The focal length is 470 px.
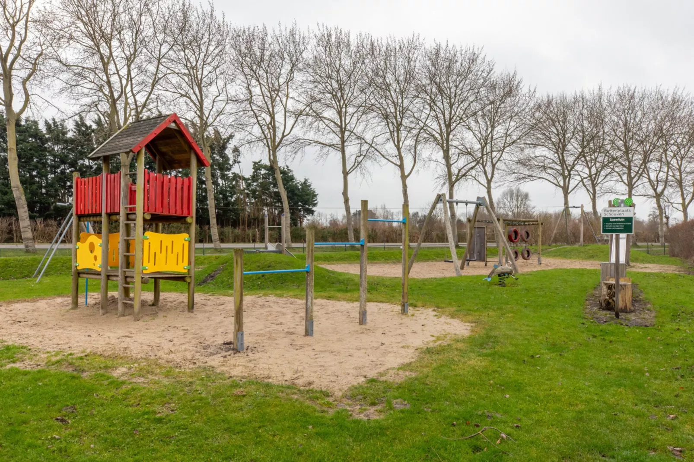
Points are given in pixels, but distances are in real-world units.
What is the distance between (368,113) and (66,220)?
1781 centimetres

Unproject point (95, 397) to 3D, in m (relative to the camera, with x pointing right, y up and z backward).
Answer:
(-2.47, -1.64, -4.64)

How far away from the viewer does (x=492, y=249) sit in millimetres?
30312

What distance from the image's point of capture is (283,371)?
561 cm

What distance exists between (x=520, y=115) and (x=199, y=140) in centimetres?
1962

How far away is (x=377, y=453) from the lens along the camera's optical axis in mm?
3725

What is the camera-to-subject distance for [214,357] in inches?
244

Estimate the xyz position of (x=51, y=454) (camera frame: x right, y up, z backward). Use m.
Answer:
(-2.25, -1.70, -3.59)

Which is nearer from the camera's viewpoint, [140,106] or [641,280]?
[641,280]

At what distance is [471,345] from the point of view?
700 cm

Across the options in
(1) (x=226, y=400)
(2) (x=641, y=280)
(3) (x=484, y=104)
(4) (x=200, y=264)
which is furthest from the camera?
(3) (x=484, y=104)

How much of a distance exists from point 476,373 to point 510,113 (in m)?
26.8

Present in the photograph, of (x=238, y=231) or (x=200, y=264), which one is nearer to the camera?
(x=200, y=264)

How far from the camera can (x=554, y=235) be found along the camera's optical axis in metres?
36.1

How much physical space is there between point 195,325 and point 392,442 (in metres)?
5.37

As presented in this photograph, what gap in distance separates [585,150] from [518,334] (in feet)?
102

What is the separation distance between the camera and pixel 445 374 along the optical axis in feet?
18.2

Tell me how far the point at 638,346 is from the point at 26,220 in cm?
2221

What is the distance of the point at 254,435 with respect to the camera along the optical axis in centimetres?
394

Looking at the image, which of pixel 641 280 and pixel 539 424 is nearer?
pixel 539 424

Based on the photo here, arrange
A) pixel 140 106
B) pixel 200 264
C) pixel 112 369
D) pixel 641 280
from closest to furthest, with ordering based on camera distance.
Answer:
pixel 112 369 < pixel 641 280 < pixel 200 264 < pixel 140 106

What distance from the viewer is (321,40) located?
2672 centimetres

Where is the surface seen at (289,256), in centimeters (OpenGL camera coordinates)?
(-218, -98, -1802)
